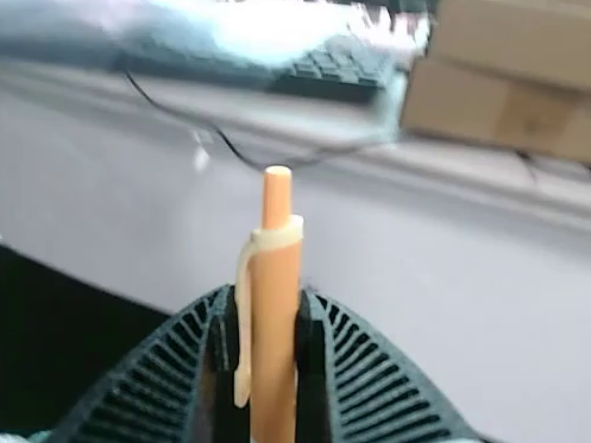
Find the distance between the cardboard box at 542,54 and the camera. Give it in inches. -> Approximately 10.9 inches.
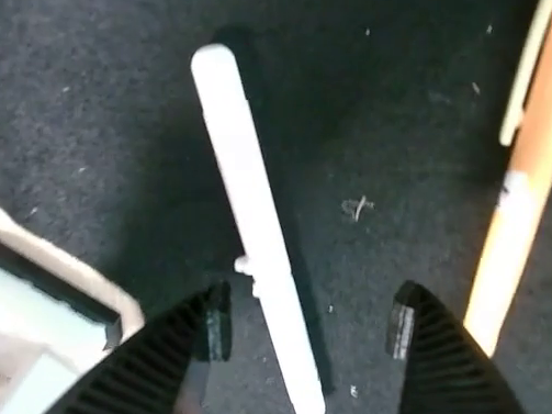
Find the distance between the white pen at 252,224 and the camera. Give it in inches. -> Approximately 6.3 inches.
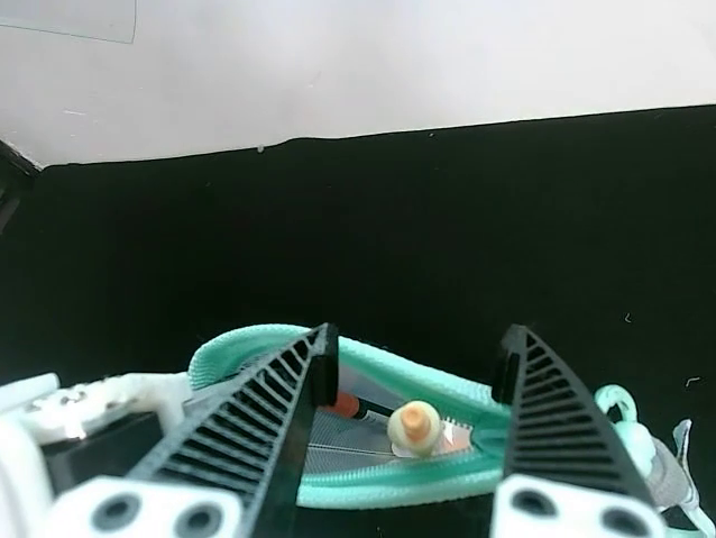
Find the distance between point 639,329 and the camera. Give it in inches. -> Approximately 12.9 inches.
